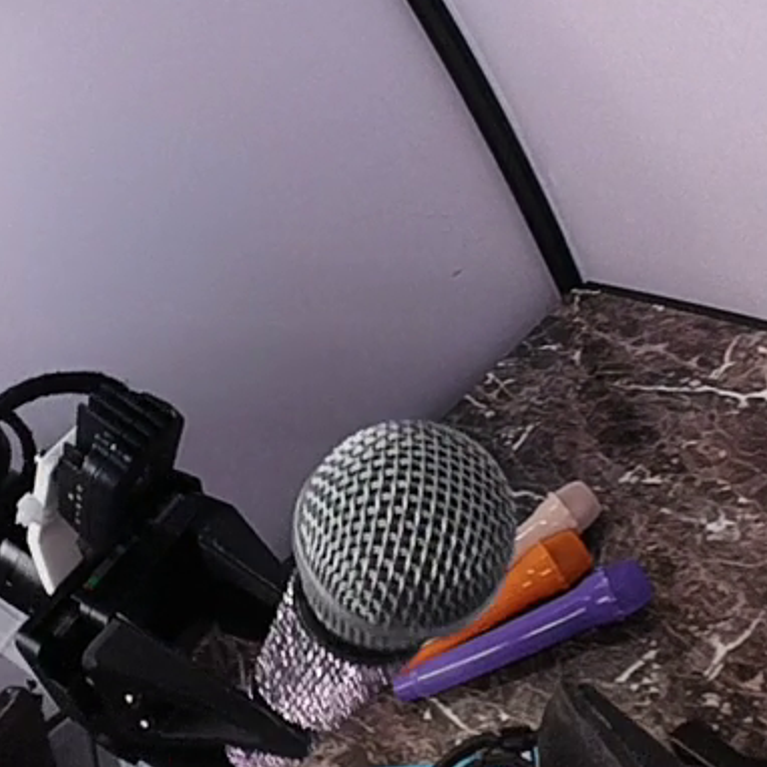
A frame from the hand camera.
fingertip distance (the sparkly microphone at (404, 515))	6 centimeters
